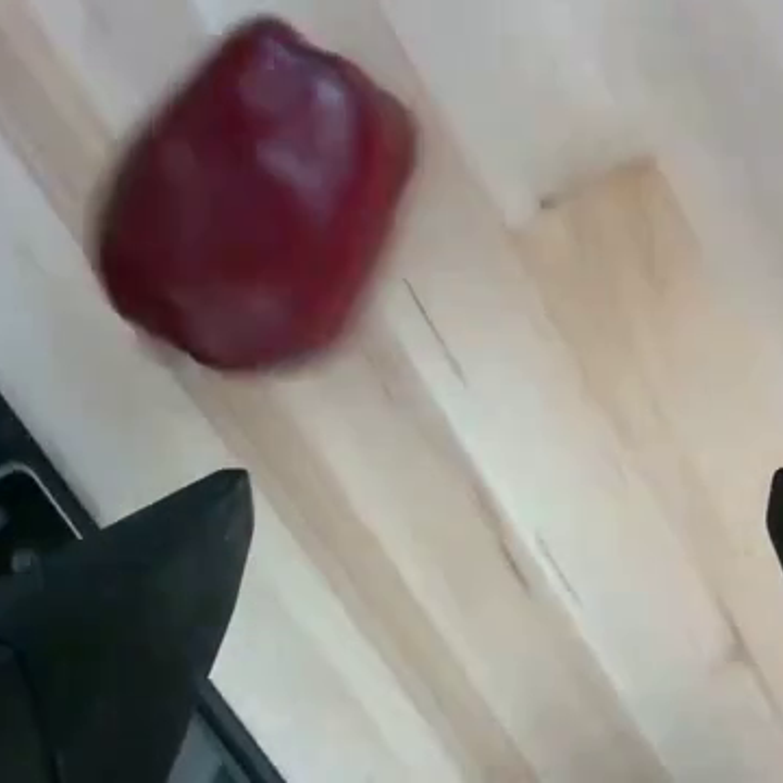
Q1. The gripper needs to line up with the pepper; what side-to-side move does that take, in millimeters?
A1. 57 millimeters to the left

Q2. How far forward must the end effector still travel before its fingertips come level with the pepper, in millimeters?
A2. about 65 millimeters

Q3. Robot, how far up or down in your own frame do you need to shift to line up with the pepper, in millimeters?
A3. 42 millimeters up

